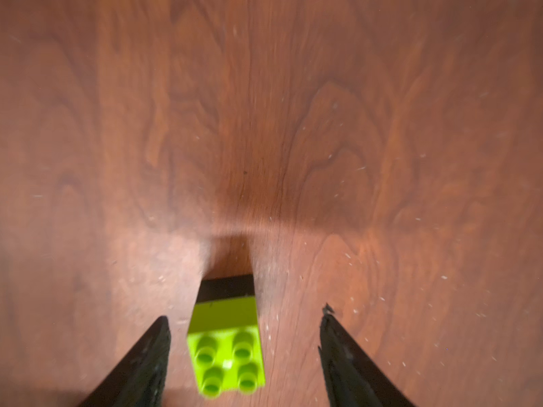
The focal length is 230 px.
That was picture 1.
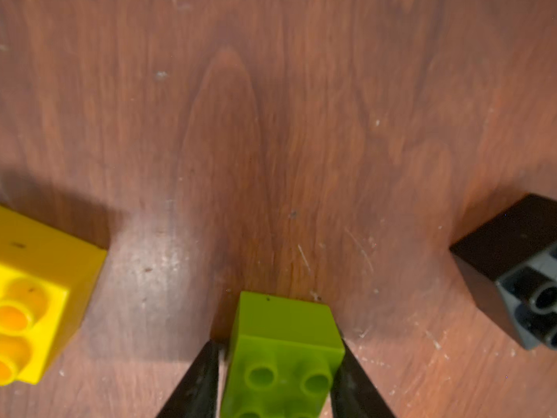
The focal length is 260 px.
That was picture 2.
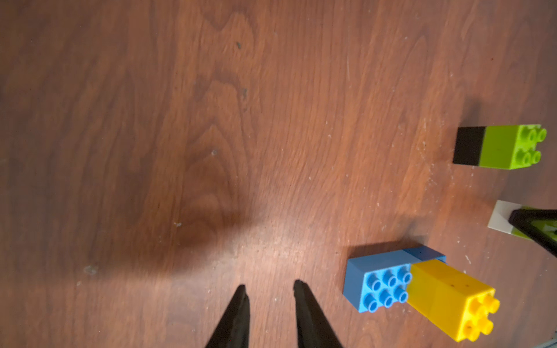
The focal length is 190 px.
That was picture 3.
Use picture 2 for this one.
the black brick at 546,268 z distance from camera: 76 millimetres
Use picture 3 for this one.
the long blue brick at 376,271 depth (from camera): 165 millimetres
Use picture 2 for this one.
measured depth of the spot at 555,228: 75 millimetres
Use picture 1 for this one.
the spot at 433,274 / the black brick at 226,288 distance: 124 millimetres
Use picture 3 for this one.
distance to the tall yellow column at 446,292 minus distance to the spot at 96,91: 60 millimetres
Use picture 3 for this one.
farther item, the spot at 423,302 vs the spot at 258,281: the spot at 423,302
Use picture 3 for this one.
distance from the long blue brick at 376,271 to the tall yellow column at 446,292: 54 millimetres
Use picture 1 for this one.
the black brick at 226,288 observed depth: 123 millimetres
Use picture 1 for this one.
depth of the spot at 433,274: 147 millimetres
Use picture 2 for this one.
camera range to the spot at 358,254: 89 millimetres
